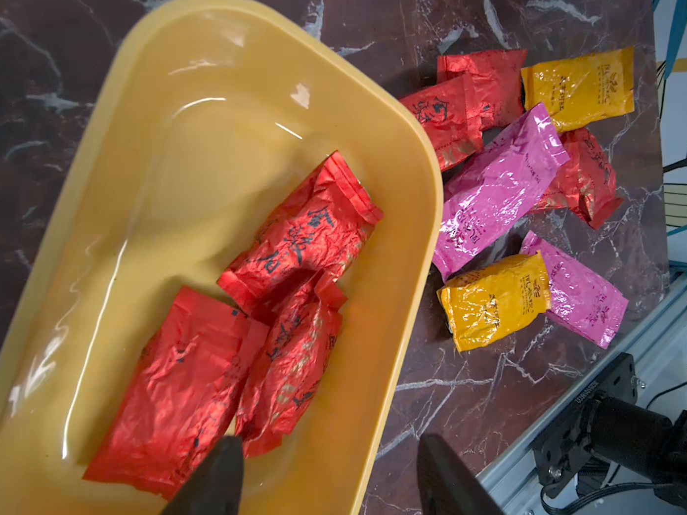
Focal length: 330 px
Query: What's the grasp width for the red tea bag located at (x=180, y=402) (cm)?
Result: About 5.2 centimetres, judging by the image.
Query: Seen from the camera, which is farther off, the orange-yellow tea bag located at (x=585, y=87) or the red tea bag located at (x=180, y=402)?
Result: The orange-yellow tea bag lies farther out.
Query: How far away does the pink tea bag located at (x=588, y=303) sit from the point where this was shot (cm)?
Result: Around 32.1 centimetres.
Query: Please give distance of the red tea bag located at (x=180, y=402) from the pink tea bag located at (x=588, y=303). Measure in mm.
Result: roughly 362 millimetres
